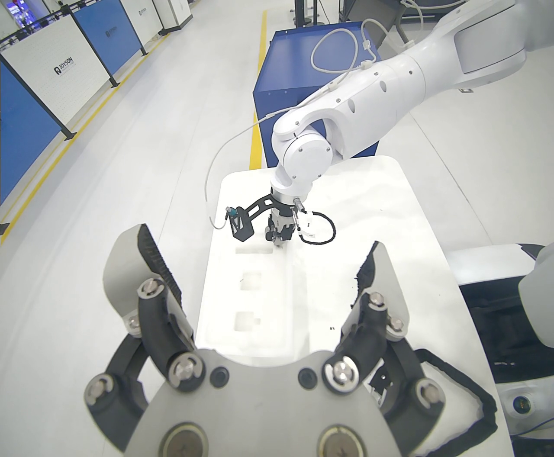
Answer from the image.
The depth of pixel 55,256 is 1.544 m.
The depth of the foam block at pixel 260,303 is 0.466 m.
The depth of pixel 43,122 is 2.365 m.
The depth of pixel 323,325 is 0.446 m.
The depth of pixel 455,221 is 1.177 m.
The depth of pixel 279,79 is 0.650 m.
